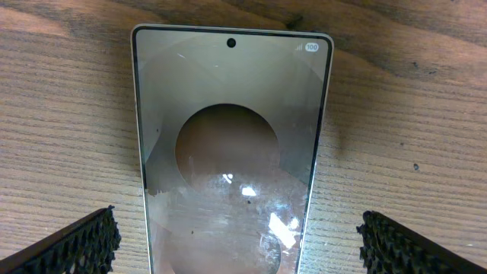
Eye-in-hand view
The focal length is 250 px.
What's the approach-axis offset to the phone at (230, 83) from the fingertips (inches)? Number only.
1.0
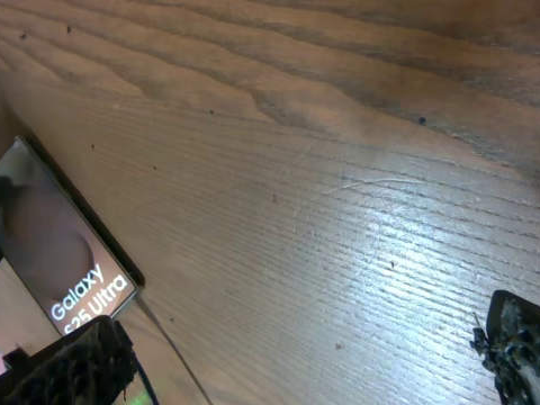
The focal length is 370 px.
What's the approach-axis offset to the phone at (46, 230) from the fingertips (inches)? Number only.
7.3
